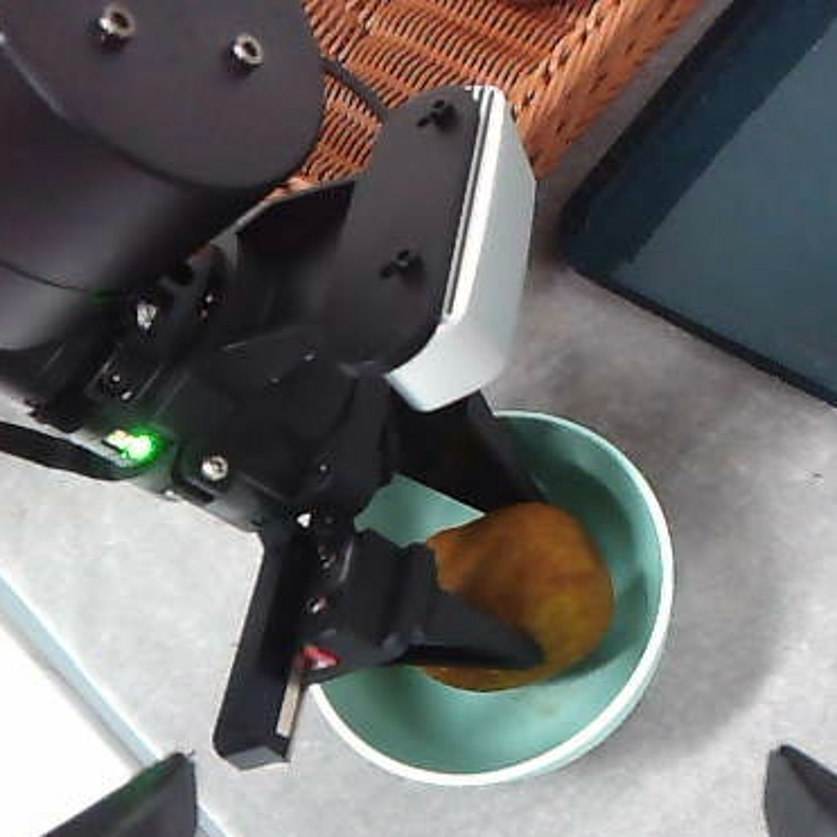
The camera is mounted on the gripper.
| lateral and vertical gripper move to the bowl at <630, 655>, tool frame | 4.6 cm right / 7.5 cm down |
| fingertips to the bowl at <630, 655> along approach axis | 17.5 cm |
